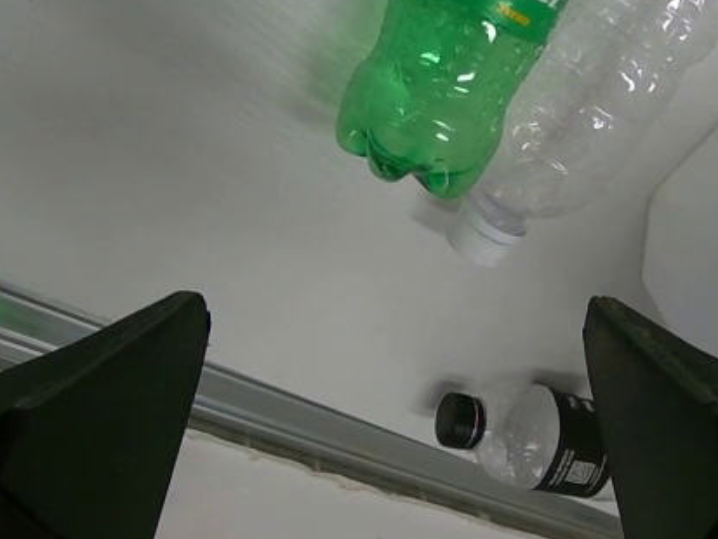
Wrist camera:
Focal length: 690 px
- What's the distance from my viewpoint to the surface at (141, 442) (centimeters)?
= 12.3
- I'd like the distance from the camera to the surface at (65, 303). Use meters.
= 0.339
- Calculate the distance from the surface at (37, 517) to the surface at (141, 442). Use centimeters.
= 3.1
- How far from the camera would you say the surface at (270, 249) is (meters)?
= 0.337
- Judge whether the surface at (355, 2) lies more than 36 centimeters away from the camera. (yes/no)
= no
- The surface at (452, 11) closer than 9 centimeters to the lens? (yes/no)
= no
